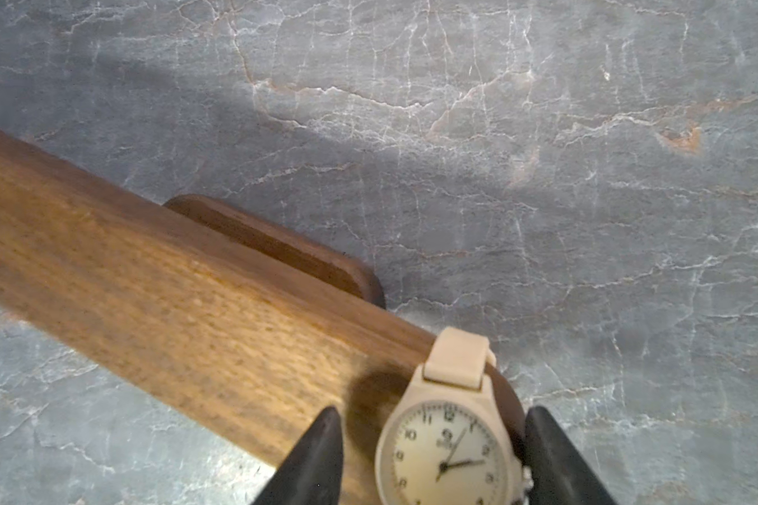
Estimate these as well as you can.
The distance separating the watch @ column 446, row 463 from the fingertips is 0.018 m.
